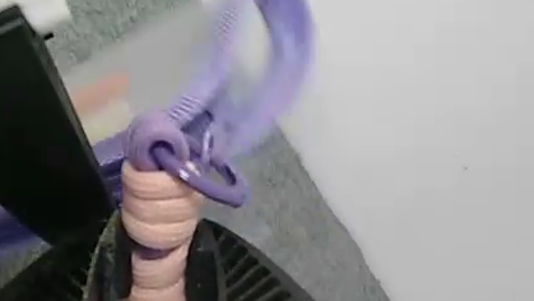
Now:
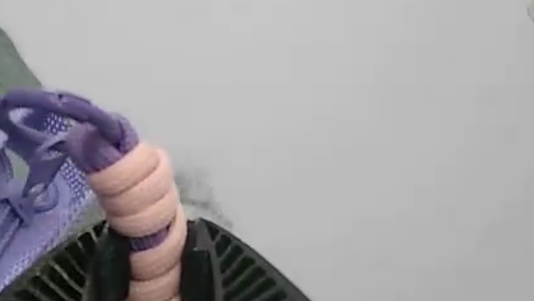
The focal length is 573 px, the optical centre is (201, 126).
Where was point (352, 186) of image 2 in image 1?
[446, 51]
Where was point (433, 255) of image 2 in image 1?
[514, 125]
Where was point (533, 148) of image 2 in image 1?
out of view
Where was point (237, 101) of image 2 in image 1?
out of view
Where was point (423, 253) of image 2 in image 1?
[505, 121]
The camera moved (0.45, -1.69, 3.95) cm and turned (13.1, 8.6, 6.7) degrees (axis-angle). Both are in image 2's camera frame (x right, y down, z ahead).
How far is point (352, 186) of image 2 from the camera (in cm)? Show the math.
In image 1: (446, 51)
Lens distortion: small
With the camera's turn undone = (446, 51) rotated by (-13.1, -8.6, -6.7) degrees = (346, 161)
Disparity in y = 161 - 186 = -25 px
Pixels from centre = 161 - 126 = 35 px
Depth = (focal length * move down - pixels from centre * move ahead) / disparity = (573 * (-1.69) - 35 * 3.95) / (-25) = (-968.37 - 138.25) / (-25) = -1106.62 / (-25) = 44.3 cm
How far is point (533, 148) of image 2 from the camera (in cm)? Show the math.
In image 1: out of view, so can't triangulate
Depth by eye ≈ 40.3 cm
